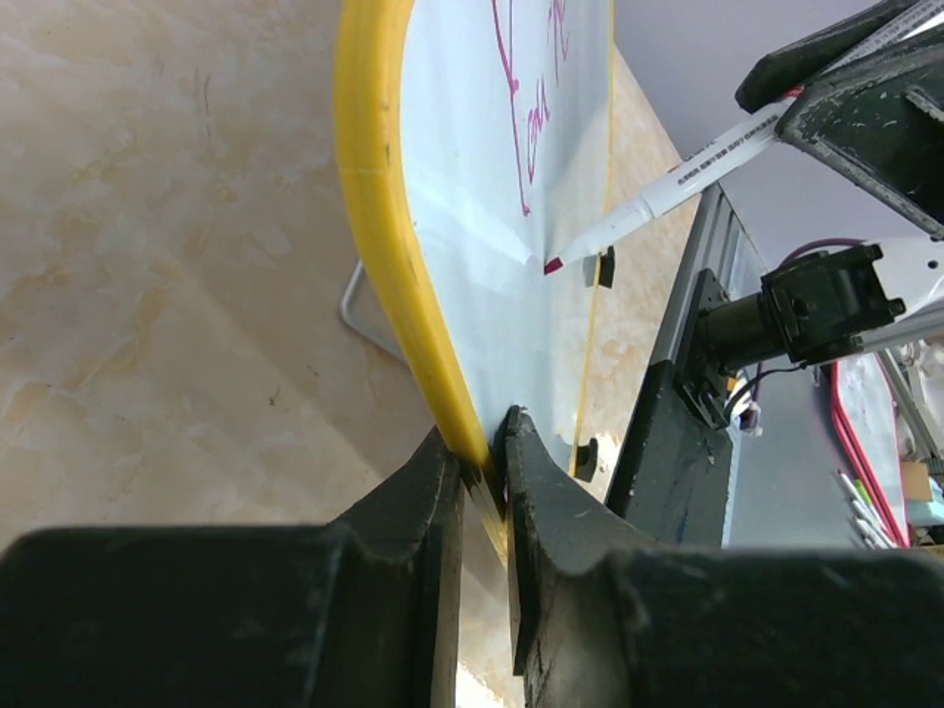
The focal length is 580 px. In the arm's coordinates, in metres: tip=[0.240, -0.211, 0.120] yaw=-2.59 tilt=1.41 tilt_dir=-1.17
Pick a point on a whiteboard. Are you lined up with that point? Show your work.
Whiteboard: pixel (506, 77)
Where the gripper would land if lowered vertically: (293, 499)
Error right in the image ≈ -0.041 m (measured in the arm's xy plane; from this camera angle, the point appears right of the landing spot)
Error up in the image ≈ 0.050 m
Image right, in the arm's axes = (cos(yaw), sin(yaw)) = (cos(-2.59), sin(-2.59)) = (-0.852, -0.524)
Image up, in the arm's axes = (-sin(yaw), cos(yaw)) = (0.524, -0.852)
Move = error right × image right + error up × image up = -0.041 × (-0.852, -0.524) + 0.050 × (0.524, -0.852) = (0.061, -0.021) m
Target = tip + move = (0.240, -0.211) + (0.061, -0.021) = (0.301, -0.232) m
Length of the move = √(0.061² + (-0.021)²) = 0.065 m
Lined up (within 0.02 m)? 0.065 ≥ 0.02, so no
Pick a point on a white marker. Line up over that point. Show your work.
White marker: pixel (748, 139)
Where the gripper would land if lowered vertically: (293, 499)
Error right in the image ≈ 0.034 m
Error up in the image ≈ 0.075 m
Image right, in the arm's axes = (cos(yaw), sin(yaw)) = (cos(-2.59), sin(-2.59)) = (-0.852, -0.524)
Image up, in the arm's axes = (-sin(yaw), cos(yaw)) = (0.524, -0.852)
Move = error right × image right + error up × image up = 0.034 × (-0.852, -0.524) + 0.075 × (0.524, -0.852) = (0.010, -0.082) m
Target = tip + move = (0.240, -0.211) + (0.010, -0.082) = (0.250, -0.293) m
Length of the move = √(0.010² + (-0.082)²) = 0.083 m
Already lined up (within 0.02 m)? 0.083 ≥ 0.02, so no
